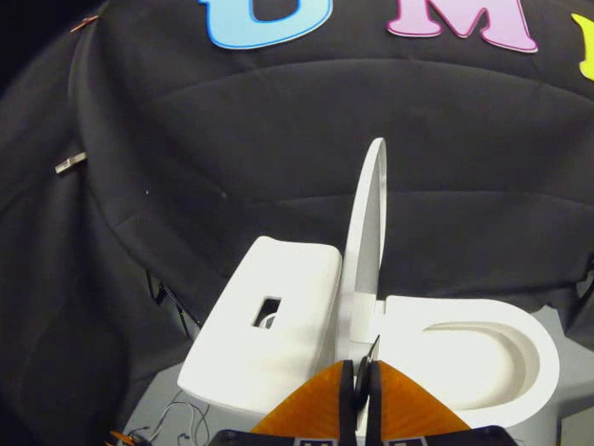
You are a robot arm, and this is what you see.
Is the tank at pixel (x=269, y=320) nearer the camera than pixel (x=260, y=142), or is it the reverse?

tank at pixel (x=269, y=320)

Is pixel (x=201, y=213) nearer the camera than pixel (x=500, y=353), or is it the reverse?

pixel (x=500, y=353)

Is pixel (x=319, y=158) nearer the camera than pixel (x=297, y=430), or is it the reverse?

pixel (x=297, y=430)

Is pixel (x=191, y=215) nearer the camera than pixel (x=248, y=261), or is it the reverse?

pixel (x=248, y=261)

